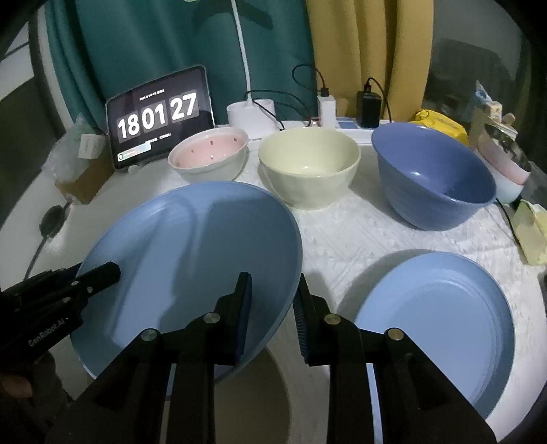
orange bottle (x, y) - not in the image
the spot at pixel (x=362, y=336) camera depth - 7 cm
sensor-to-spot at pixel (x=253, y=317) distance - 12 cm
the large light-blue plate located at (x=191, y=253) distance from viewpoint - 17 cm
pink-lined bowl (x, y) - (x=209, y=157)
real distance the spot at pixel (x=367, y=119) to the tablet clock located at (x=157, y=116) - 41 cm
